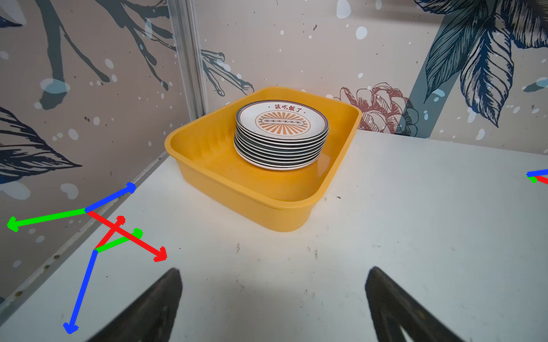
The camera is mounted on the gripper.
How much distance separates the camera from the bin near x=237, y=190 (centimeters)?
21.8
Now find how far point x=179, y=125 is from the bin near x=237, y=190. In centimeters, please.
37.7
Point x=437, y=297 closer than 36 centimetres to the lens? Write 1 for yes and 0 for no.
1
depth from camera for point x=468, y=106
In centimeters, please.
46.4
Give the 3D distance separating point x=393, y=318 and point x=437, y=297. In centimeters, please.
20.6
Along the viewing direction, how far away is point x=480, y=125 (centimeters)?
47.9
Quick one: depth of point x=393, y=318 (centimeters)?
7.6
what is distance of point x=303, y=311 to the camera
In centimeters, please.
19.4
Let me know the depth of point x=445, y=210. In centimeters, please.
31.2
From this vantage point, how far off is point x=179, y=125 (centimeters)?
50.7
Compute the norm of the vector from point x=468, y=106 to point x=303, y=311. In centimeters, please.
58.4
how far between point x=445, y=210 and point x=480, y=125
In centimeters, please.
33.3
